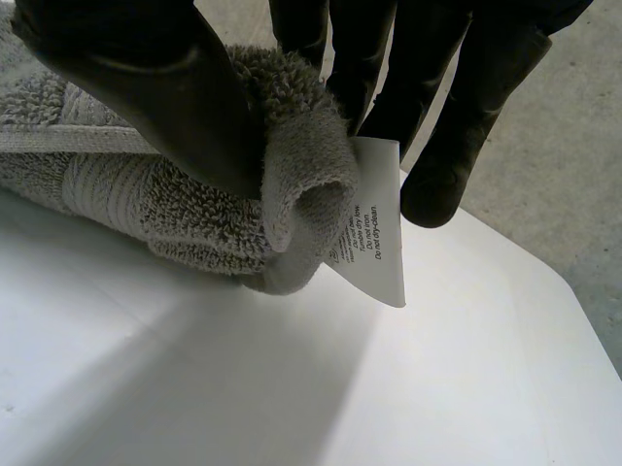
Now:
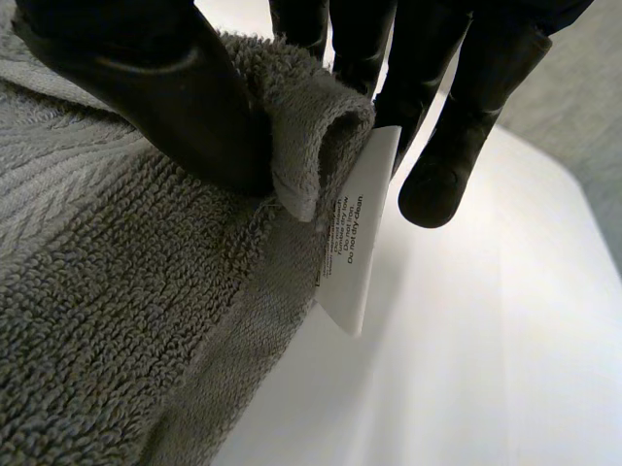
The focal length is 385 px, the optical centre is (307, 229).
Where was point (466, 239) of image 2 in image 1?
[497, 318]
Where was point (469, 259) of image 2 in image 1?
[502, 332]
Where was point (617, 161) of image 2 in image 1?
[599, 270]
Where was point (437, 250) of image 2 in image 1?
[480, 324]
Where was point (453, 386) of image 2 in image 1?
[508, 411]
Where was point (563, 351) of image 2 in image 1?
[576, 405]
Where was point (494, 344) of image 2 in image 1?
[528, 390]
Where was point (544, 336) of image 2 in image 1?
[561, 392]
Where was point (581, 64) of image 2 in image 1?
[564, 194]
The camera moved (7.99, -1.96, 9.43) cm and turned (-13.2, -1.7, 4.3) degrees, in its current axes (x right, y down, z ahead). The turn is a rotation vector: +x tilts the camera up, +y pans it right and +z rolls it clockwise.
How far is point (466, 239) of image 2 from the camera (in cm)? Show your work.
In image 1: (497, 318)
Lens distortion: small
Without the rotation = (497, 318) rotated by (13.2, 1.7, -4.3) degrees = (510, 214)
Disparity in x = 510 - 466 = 44 px
Pixels from centre = 510 - 307 = 203 px
Depth = (focal length · move right - pixels from centre · move ahead) / disparity = (385 · 7.99 - 203 · 9.43) / 44 = (3076.15 - 1914.29) / 44 = 1161.86 / 44 = 26.4 cm
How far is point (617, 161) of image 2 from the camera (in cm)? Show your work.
In image 1: (599, 270)
Lens distortion: small
Without the rotation = (599, 270) rotated by (13.2, 1.7, -4.3) degrees = (619, 158)
Disparity in y = 158 - 161 = -3 px, too small to triangulate
Estimated depth ≈ 47.1 cm
